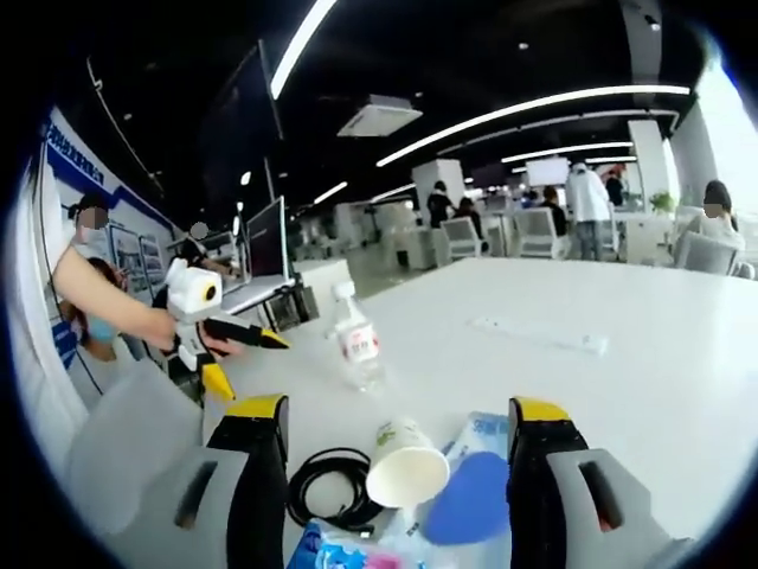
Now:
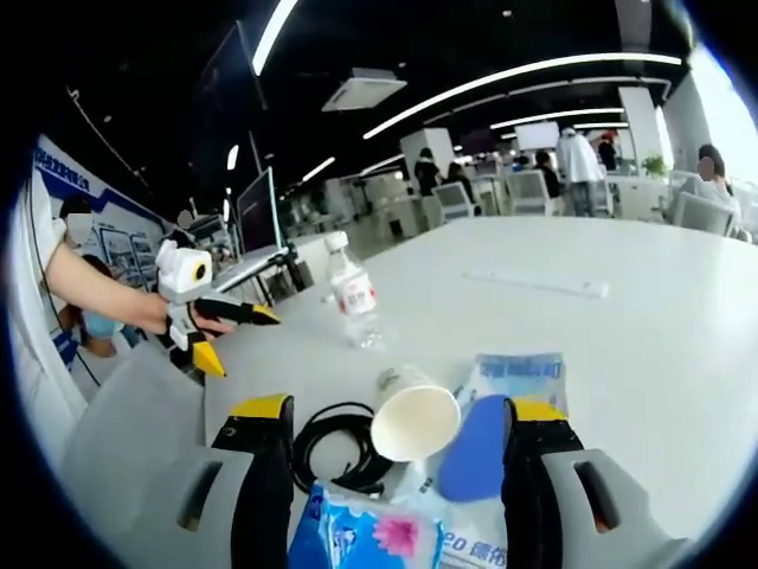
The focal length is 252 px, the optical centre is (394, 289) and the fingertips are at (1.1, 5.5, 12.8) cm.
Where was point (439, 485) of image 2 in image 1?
[425, 529]
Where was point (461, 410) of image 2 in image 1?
[450, 466]
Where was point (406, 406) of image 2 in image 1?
[400, 463]
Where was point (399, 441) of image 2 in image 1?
[391, 492]
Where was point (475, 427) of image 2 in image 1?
[464, 478]
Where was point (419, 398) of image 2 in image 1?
[413, 458]
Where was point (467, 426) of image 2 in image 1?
[456, 477]
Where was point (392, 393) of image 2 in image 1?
[388, 451]
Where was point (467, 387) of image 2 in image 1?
[458, 442]
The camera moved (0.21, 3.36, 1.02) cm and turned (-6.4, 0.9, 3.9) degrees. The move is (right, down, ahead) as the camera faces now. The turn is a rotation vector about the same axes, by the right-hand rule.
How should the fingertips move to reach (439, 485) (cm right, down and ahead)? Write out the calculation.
Match in image 1: (425, 529)
Lens distortion: too large to triangulate
Estimated depth ≈ 15.3 cm
Right of the camera ≈ 3.6 cm
Down from the camera ≈ 15.6 cm
Offset = (right, down, depth) - fingertips = (3.6, 15.6, 15.3) - (1.1, 5.5, 12.8) = (2.5, 10.1, 2.5) cm
Would the fingertips close on that exact spot? no
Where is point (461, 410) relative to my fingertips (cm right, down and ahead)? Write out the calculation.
Match in image 1: (450, 466)
Lens distortion: too large to triangulate
Estimated depth ≈ 22.0 cm
Right of the camera ≈ 6.5 cm
Down from the camera ≈ 11.9 cm
Offset = (right, down, depth) - fingertips = (6.5, 11.9, 22.0) - (1.1, 5.5, 12.8) = (5.4, 6.4, 9.2) cm
Would the fingertips close on that exact spot? no
